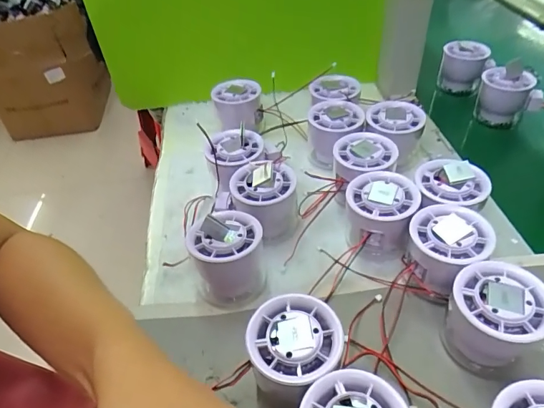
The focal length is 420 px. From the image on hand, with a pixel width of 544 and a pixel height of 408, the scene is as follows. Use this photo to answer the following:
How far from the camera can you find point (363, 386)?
0.229m

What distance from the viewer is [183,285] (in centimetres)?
35.5

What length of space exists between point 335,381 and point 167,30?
0.387 m

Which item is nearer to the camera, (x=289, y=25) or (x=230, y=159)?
(x=289, y=25)

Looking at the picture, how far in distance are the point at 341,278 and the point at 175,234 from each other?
0.165 metres

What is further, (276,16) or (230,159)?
(230,159)

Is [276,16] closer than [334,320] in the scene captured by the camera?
No

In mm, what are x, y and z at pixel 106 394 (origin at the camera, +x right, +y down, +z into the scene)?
(-67, 76, 168)

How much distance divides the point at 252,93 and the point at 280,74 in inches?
1.78

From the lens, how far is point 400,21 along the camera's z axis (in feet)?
2.011

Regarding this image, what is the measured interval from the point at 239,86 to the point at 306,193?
0.180m

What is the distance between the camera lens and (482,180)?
0.337 metres

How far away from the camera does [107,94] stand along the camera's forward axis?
221.5cm

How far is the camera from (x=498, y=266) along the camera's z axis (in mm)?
277

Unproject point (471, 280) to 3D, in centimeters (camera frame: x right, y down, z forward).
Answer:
(13.0, 5.0, 27.3)

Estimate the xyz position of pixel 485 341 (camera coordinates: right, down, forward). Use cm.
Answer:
(13.9, 8.9, 27.3)

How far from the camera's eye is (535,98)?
0.490m

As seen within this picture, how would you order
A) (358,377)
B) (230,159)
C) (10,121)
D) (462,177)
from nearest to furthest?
(358,377)
(462,177)
(230,159)
(10,121)

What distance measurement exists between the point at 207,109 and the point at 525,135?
0.407m

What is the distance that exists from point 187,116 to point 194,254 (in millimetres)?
316

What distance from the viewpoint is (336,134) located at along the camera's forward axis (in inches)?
16.37

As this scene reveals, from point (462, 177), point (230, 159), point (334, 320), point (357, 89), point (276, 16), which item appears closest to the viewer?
point (334, 320)

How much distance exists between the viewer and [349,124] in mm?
421
